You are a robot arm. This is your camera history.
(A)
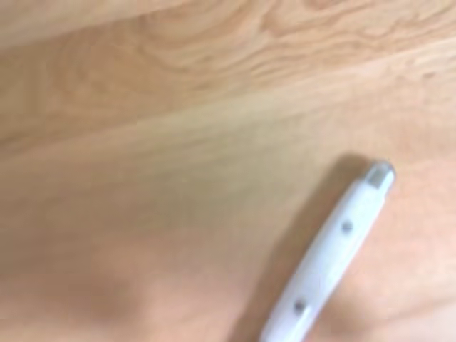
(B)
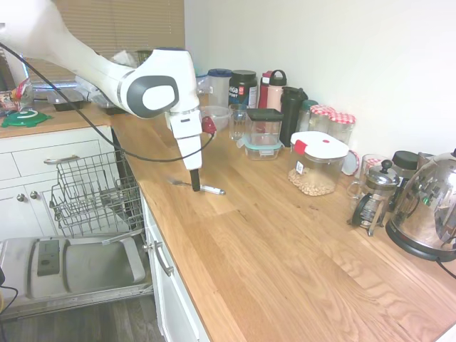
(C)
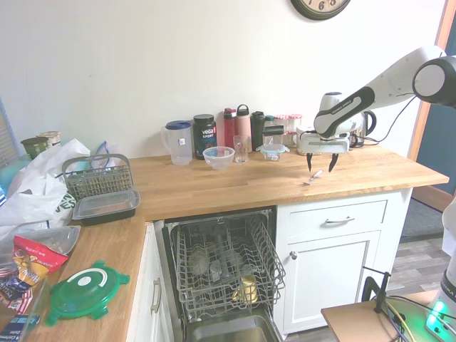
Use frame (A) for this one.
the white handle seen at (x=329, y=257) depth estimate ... 18.1 centimetres
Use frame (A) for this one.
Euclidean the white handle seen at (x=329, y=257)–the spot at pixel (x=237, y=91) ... 8.9 centimetres
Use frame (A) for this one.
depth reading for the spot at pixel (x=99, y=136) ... 20.6 centimetres
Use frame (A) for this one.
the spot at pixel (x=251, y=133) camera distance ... 20.5 centimetres
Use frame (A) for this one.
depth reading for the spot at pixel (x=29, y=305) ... 19.2 centimetres
